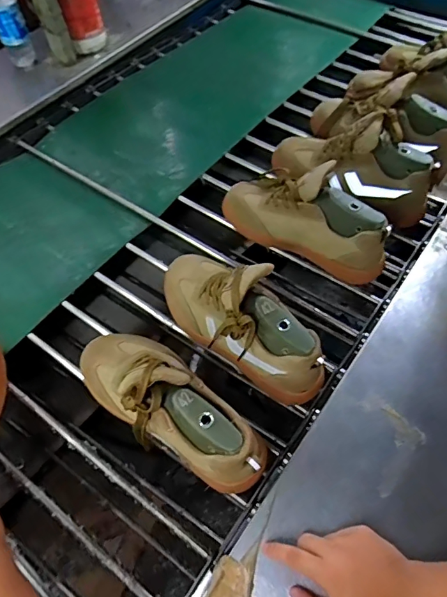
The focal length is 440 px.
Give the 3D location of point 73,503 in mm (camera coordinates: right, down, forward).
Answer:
(-388, 534, 1133)

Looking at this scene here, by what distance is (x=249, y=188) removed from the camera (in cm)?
72.6

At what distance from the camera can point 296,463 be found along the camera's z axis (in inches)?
19.97

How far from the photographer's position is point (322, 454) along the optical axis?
0.509 m

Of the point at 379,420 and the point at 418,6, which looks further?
the point at 418,6

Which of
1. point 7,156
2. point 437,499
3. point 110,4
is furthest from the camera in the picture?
point 110,4

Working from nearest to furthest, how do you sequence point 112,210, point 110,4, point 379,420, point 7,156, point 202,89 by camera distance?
point 379,420
point 112,210
point 7,156
point 202,89
point 110,4

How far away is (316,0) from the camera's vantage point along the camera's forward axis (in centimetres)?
129.9

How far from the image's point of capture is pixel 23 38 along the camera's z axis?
39.44 inches

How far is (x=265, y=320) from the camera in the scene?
523 mm

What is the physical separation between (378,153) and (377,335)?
0.300 metres

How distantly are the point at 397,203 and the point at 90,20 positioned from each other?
78.5cm

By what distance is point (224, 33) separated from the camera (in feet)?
3.936

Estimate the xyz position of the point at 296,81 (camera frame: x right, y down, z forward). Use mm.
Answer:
(177, -515, 1066)

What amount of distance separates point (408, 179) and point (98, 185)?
55.6 cm

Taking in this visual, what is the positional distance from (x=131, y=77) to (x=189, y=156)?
325 millimetres

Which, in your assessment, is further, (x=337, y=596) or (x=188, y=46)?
(x=188, y=46)

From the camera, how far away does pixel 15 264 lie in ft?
2.458

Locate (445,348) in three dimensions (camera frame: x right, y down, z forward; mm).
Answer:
(309, 70, 587)

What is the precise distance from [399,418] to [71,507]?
94.3 centimetres

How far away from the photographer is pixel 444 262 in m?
0.656

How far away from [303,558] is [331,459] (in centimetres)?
12.5

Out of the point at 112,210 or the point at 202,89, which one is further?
the point at 202,89
